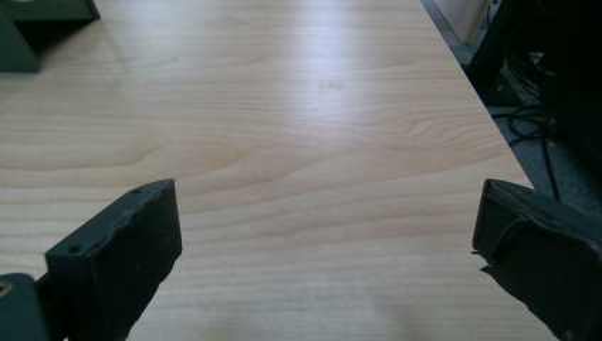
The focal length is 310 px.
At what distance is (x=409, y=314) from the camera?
116 mm

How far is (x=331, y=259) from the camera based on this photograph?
13.0 cm

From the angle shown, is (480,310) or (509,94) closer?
(480,310)

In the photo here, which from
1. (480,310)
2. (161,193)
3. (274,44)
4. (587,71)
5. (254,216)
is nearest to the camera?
(161,193)

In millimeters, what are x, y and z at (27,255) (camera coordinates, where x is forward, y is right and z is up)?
(131, -116, -36)

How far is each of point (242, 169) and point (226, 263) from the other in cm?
5.2

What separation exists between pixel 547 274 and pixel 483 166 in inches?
4.42

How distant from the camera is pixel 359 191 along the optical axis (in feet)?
0.505

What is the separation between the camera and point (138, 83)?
215mm

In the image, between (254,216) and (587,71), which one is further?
(587,71)

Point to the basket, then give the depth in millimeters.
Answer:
(43, 33), 262 millimeters

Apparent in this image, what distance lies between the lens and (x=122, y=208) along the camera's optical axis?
0.071 meters

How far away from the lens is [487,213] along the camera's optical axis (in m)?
0.081

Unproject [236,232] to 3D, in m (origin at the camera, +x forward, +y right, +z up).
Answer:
(0.139, -0.029, -0.028)

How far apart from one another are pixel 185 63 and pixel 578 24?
55.41 inches

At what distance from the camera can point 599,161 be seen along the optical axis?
1.040 m

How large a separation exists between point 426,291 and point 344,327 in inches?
1.42

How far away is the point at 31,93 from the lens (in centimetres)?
20.6
